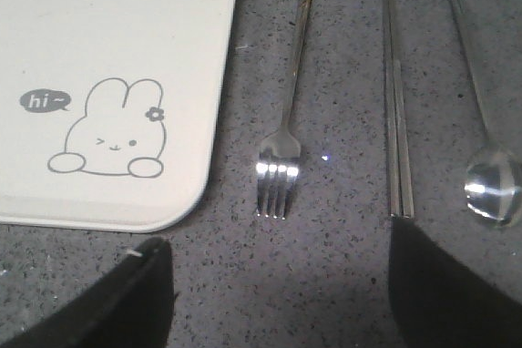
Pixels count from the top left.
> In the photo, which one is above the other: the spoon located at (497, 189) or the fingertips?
The spoon located at (497, 189).
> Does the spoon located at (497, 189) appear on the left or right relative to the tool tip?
Right.
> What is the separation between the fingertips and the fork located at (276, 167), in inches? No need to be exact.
Approx. 6 inches.
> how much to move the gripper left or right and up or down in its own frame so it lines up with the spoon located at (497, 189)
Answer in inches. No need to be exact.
Right by 5 inches, down by 2 inches.
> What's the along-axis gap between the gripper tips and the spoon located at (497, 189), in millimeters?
Approx. 138 millimeters.
